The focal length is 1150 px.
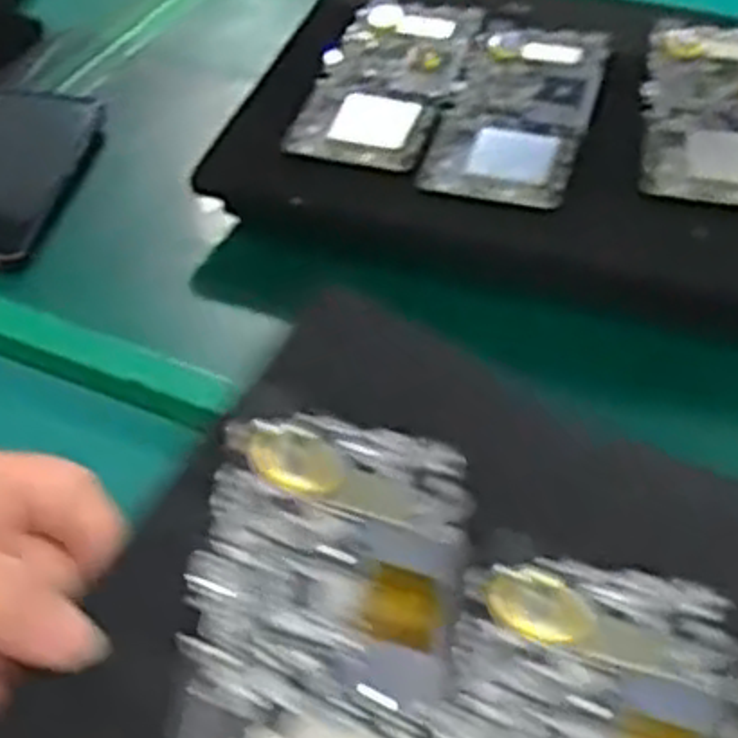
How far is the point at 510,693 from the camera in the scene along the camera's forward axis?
0.325 m

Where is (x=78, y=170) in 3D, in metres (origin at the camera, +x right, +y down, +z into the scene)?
(-0.172, -0.118, 0.677)

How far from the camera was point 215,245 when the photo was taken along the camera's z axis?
639mm

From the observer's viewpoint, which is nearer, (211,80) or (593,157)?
(593,157)

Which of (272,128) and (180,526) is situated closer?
(180,526)

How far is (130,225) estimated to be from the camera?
0.645 meters

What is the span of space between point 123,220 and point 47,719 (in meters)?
0.417

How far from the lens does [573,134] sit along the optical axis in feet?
2.052

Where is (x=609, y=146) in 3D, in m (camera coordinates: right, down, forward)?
(0.120, -0.112, 0.619)

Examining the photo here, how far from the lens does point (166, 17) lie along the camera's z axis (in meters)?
0.811

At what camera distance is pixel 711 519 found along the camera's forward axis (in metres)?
0.415

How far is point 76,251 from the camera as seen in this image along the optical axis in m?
0.627

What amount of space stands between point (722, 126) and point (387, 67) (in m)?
0.179

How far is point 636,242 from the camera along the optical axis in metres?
0.588

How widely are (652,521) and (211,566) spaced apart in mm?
175

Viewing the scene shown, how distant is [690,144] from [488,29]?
141 millimetres

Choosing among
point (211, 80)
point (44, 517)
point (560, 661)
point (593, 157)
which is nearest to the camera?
point (44, 517)

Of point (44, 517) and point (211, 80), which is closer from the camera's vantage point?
point (44, 517)

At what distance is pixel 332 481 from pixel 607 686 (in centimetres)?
9.8

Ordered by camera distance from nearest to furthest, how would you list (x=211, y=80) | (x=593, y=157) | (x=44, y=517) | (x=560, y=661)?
(x=44, y=517) → (x=560, y=661) → (x=593, y=157) → (x=211, y=80)

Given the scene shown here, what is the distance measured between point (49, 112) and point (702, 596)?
1.644ft

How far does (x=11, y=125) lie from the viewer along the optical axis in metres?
0.679

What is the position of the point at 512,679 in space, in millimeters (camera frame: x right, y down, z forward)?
(40, 89, 329)
